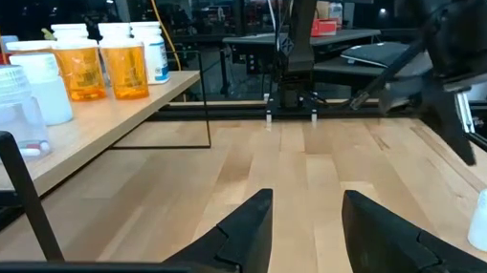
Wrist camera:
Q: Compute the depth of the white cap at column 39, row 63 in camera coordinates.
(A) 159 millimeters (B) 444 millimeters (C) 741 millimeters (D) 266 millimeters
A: D
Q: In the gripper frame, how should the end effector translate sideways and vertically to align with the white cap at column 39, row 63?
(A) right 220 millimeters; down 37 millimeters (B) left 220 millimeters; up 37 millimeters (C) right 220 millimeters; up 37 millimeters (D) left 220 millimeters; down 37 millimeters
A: B
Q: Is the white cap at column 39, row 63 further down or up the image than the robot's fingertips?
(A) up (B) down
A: A
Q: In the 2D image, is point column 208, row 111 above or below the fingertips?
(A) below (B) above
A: B
